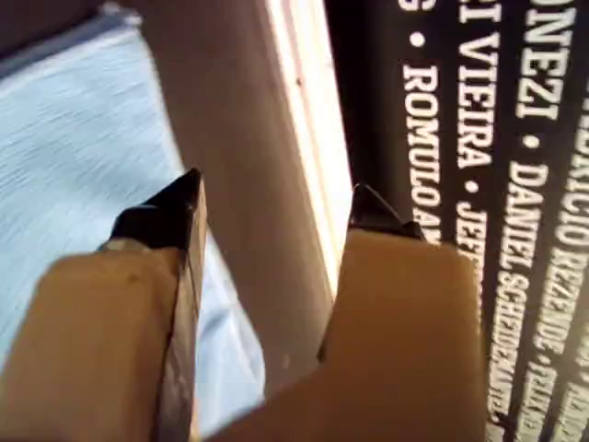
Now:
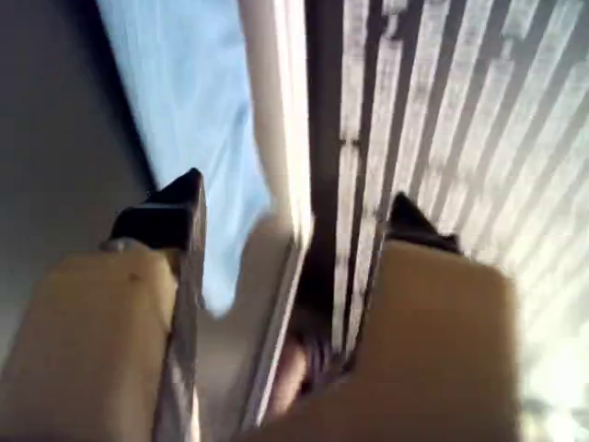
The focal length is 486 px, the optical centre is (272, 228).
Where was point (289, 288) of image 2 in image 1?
out of view
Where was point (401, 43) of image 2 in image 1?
[487, 212]
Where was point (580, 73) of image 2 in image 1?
out of view
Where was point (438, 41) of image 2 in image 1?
[538, 214]
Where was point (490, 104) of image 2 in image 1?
out of view
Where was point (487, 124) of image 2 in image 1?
out of view
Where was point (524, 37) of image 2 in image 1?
out of view
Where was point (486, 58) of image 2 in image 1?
out of view
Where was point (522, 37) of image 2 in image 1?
out of view
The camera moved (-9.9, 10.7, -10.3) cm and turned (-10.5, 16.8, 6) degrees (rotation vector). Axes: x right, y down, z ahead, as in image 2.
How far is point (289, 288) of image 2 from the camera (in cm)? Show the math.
Match in image 1: out of view, so can't triangulate
Estimated depth ≈ 77.9 cm
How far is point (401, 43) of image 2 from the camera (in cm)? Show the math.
Match in image 1: (487, 212)
Lens distortion: small
Without the rotation = (487, 212) rotated by (10.5, -16.8, -6) degrees = (328, 112)
Parallax in x = 328 - 401 = -73 px
Pixels from centre = 328 - 272 = 56 px
Depth = (focal length * move right - pixels from centre * move ahead) / parallax = (486 * (-9.9) - 56 * (-10.3)) / (-73) = (-4811.4 - (-576.8)) / (-73) = -4234.6 / (-73) = 58.0 cm
